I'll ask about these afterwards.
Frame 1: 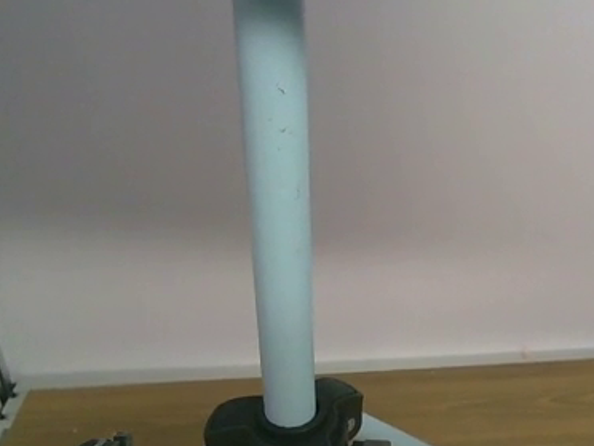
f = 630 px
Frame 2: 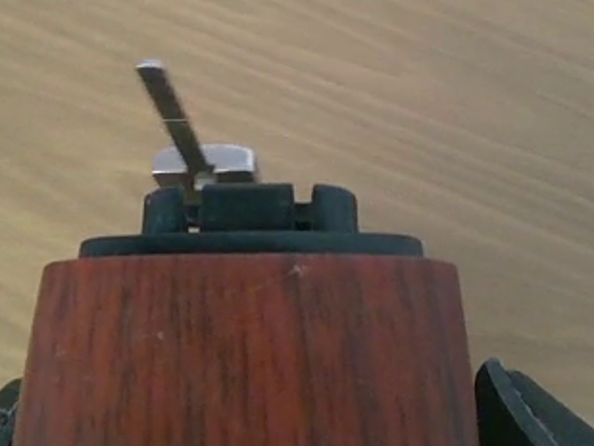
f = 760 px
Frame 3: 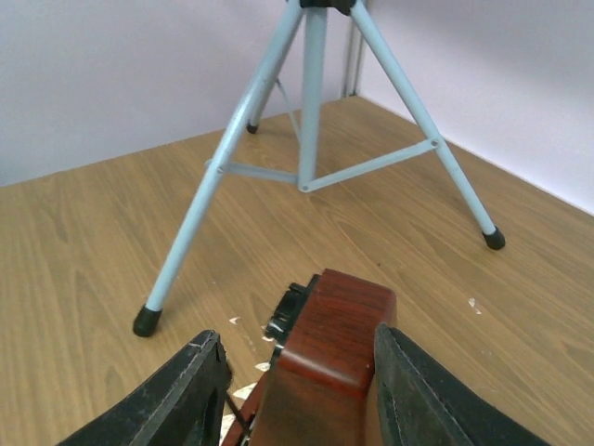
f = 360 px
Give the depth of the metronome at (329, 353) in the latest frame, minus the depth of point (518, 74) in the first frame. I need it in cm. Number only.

-42.7

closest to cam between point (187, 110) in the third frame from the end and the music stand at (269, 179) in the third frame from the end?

music stand at (269, 179) in the third frame from the end

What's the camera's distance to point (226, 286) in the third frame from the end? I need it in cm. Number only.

61.8

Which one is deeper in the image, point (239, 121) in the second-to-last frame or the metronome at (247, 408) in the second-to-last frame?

point (239, 121) in the second-to-last frame

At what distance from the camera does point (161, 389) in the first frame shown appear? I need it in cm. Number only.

61.7

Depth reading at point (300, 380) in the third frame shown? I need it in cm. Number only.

9.8

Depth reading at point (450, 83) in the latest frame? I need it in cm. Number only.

60.2

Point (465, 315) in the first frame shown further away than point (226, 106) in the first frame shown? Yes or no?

yes

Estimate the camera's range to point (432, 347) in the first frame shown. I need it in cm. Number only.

65.7

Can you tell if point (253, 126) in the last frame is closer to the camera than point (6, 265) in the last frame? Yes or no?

no

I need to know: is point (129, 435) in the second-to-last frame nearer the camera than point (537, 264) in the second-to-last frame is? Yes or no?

yes

